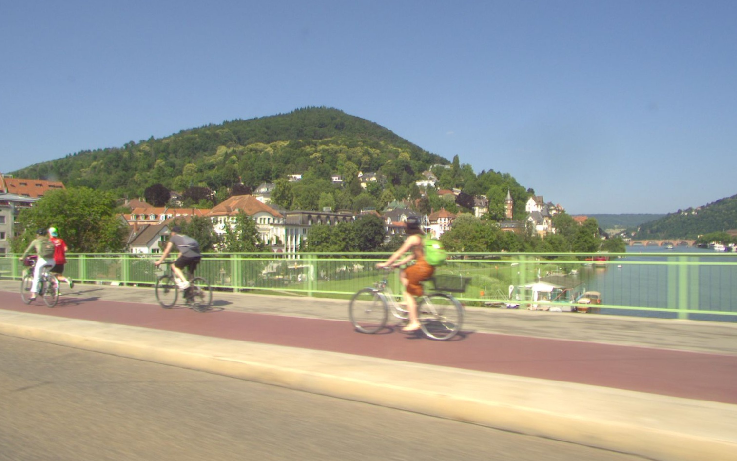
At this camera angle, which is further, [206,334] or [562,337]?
[206,334]

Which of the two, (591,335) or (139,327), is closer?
(591,335)

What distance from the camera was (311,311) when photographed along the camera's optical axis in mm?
9228

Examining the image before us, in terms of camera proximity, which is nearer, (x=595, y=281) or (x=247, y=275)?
(x=595, y=281)

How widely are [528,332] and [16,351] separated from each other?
25.1 feet

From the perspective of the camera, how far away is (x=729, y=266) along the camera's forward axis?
765cm

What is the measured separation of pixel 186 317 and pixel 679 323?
8377mm

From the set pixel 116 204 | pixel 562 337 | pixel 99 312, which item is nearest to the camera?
pixel 562 337

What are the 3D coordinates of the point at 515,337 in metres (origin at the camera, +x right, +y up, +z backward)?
(2.03, -1.44, -6.70)

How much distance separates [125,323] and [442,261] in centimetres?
562

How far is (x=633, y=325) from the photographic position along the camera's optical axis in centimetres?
767

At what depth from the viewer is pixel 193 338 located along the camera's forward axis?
690cm

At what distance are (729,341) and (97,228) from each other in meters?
72.2

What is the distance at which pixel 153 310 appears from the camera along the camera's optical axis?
31.8ft

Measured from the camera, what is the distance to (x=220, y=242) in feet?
257

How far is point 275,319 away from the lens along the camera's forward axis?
8468 millimetres

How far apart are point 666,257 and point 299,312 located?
21.0ft

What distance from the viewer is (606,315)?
8.53m

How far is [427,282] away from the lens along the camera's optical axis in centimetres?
652

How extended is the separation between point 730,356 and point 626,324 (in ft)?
6.55

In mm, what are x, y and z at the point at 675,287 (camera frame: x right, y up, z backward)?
(4937, -895, -7927)

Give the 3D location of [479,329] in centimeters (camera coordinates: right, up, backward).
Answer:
(169, -145, -734)

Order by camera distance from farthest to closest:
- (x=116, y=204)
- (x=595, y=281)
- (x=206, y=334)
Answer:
(x=116, y=204), (x=595, y=281), (x=206, y=334)
